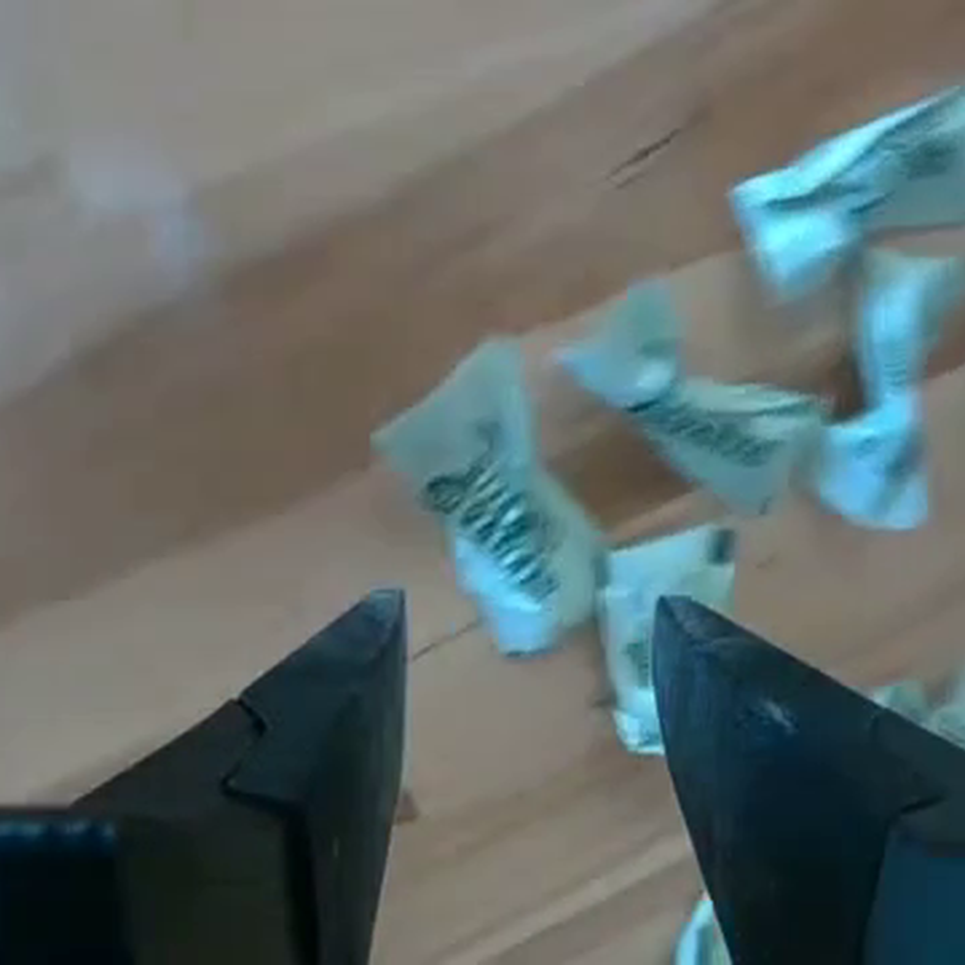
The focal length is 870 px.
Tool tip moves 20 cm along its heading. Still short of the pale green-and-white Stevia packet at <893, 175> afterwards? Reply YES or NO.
NO

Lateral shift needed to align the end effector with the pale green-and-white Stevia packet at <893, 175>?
Right 7.1 cm

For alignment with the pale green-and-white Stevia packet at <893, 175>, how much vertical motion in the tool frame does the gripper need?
Up 5.6 cm

